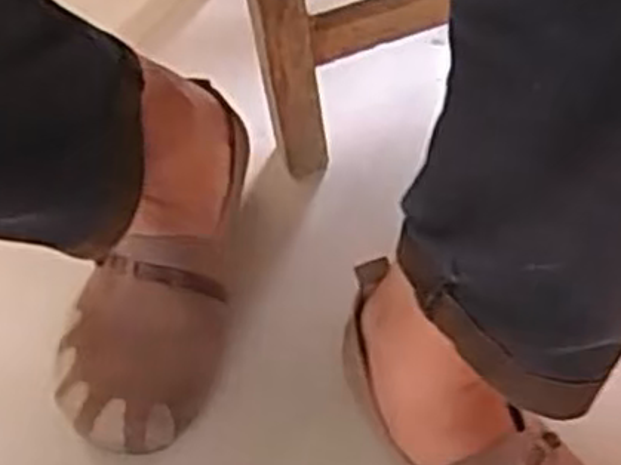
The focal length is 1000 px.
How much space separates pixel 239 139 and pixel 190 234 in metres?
0.094

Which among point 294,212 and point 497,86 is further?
point 294,212

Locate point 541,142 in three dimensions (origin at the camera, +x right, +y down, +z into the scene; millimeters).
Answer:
(79, -31, 336)

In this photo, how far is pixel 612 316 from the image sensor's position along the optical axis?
36.3 cm

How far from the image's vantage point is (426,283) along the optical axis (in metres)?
0.445

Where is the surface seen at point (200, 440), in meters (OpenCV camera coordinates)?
(-0.065, 0.125, 0.603)

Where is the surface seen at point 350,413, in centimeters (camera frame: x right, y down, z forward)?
(2.4, 10.7, 58.1)

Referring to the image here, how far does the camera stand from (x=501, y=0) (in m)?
0.331

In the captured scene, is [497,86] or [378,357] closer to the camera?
[497,86]

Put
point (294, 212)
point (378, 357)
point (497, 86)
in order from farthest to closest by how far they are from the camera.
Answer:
point (294, 212), point (378, 357), point (497, 86)

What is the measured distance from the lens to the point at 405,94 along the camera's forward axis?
0.815 m

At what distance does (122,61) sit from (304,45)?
5.55 inches

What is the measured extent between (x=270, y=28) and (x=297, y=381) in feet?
0.723

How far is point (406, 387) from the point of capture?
0.472 meters

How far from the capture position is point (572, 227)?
0.345 meters

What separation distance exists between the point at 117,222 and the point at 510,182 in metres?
0.246

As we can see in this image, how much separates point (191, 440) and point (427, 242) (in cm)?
24.2

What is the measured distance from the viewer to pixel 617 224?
0.335m

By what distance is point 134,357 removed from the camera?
58.6cm

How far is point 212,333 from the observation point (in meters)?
0.596

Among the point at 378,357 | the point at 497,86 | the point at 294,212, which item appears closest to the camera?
the point at 497,86

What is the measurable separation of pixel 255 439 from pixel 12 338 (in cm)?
19.1

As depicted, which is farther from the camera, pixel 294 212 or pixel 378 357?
pixel 294 212
